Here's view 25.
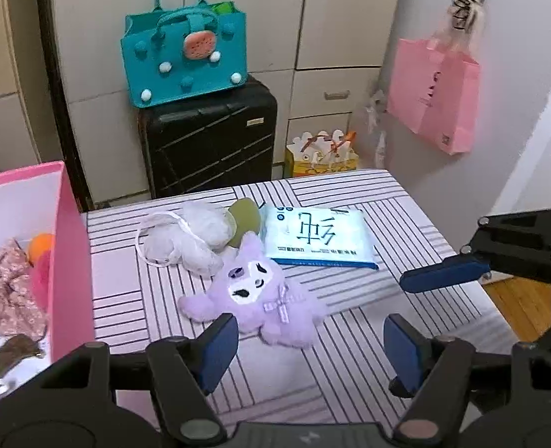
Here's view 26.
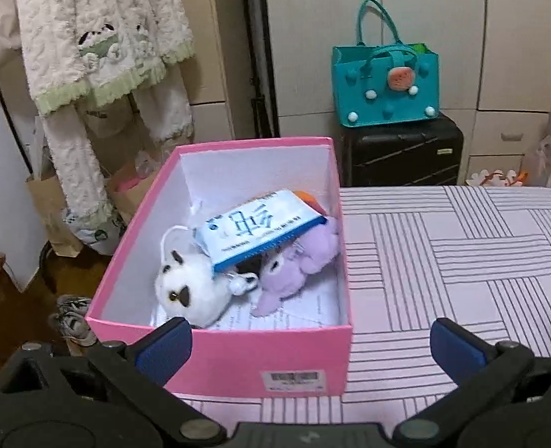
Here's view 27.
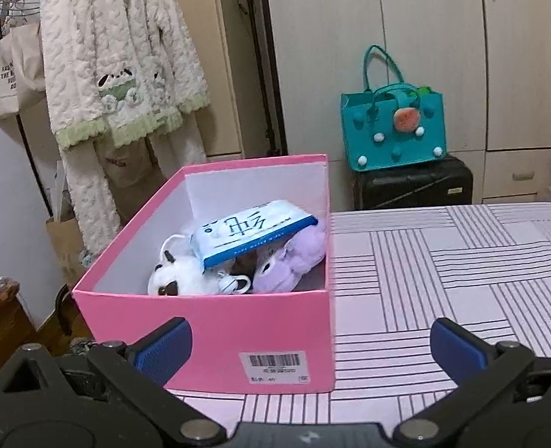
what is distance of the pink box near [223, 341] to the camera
It's 26.0 cm away.
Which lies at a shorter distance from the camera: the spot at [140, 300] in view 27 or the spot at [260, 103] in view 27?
The nearer one is the spot at [140, 300] in view 27.
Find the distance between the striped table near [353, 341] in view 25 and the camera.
I'd estimate 32.4 cm.
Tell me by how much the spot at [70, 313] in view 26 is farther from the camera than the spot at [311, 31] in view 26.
I'd say 18.6 cm.
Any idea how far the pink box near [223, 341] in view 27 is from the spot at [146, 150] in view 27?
Approximately 122.9 cm.
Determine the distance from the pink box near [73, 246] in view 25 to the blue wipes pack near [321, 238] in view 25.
The distance is about 24.7 cm.
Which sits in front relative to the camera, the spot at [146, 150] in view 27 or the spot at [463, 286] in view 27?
The spot at [463, 286] in view 27 sits closer.
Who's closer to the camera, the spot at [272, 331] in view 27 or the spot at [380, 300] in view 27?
The spot at [272, 331] in view 27 is closer.
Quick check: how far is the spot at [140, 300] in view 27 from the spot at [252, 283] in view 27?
approx 16.6 cm
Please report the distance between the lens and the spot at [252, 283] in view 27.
I'd say 40.1 cm.
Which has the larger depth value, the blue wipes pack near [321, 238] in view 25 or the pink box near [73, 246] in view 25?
The farther one is the blue wipes pack.
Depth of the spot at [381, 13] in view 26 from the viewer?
The depth is 95.7 cm.
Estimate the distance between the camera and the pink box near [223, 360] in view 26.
About 26.7 cm from the camera.
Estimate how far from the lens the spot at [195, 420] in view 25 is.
About 6.2 cm.
